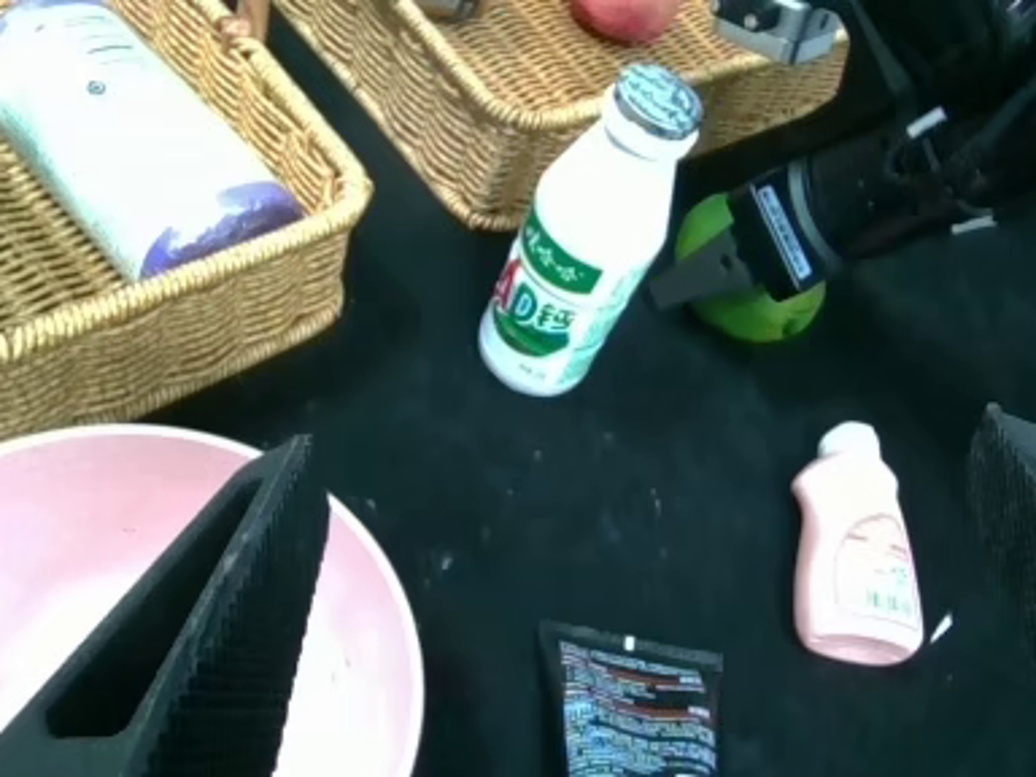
If I poke the left side of the pale pink bottle located at (859, 611), as seen in the image, does it move closer to the tube?
A) no B) yes
A

As a shutter curtain closes across the frame starting from the left, which is hidden last, the tube or the pale pink bottle located at (859, 611)?
A) the pale pink bottle B) the tube
A

